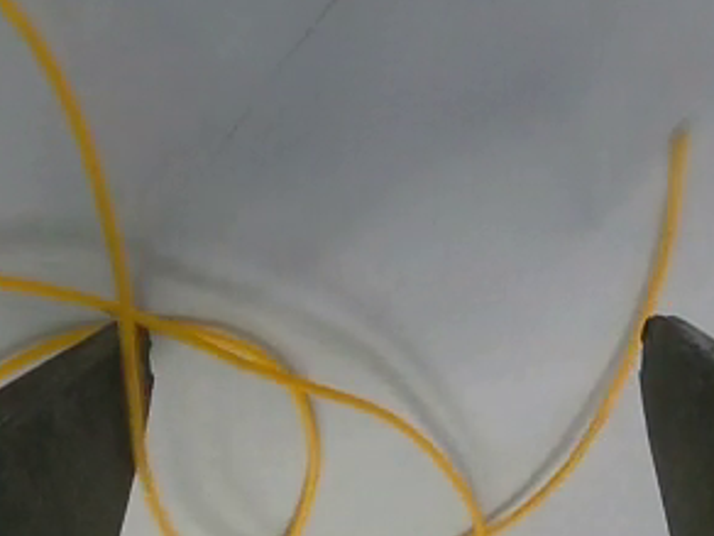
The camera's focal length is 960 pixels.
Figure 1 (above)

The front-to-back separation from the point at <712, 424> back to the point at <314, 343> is 1.9 inches.
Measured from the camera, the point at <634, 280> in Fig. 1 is 6.9 inches away.
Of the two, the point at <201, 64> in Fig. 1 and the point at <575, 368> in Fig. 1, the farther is the point at <575, 368> in Fig. 1.
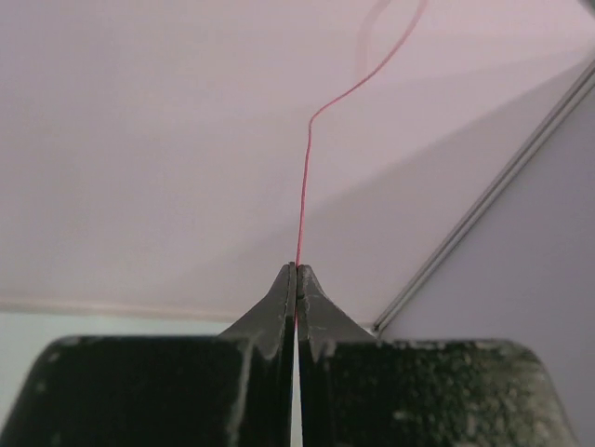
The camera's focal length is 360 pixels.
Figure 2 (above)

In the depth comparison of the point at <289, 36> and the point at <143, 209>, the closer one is the point at <289, 36>.
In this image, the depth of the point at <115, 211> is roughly 25.5 inches.
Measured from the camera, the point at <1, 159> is 21.1 inches away.
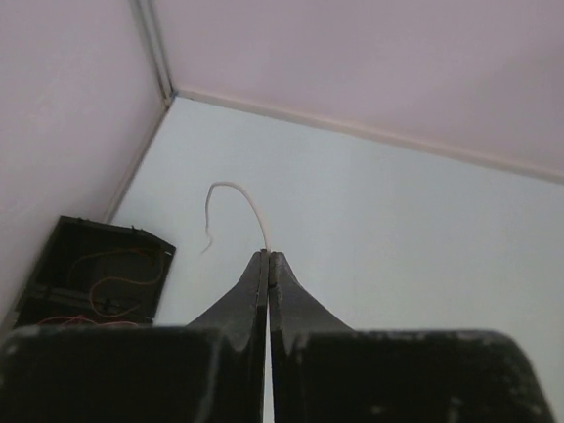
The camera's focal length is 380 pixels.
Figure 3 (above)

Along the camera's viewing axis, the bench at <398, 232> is 28.0 inches out.
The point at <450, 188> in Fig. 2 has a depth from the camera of 34.9 inches.
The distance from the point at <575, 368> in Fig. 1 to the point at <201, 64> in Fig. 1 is 3.7 inches.
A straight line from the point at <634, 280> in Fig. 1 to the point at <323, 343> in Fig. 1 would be 2.3 inches long.
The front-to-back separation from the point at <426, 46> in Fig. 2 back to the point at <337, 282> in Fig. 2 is 14.6 inches.
